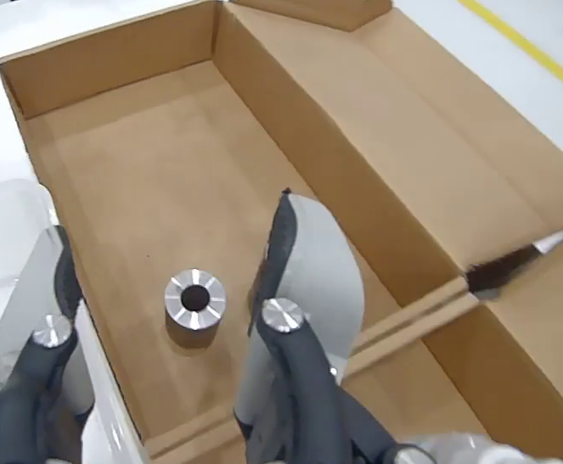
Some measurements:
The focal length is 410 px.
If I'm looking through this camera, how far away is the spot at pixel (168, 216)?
roughly 31.9 cm

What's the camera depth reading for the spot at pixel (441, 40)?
roughly 163.7 cm

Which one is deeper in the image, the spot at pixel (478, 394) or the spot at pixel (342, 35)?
the spot at pixel (342, 35)

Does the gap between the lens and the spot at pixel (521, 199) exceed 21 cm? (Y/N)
Y

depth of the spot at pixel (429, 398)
roughly 29.5 cm

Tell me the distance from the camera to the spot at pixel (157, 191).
roughly 32.9 cm

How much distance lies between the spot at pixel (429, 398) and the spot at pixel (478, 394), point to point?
roughly 3.0 cm

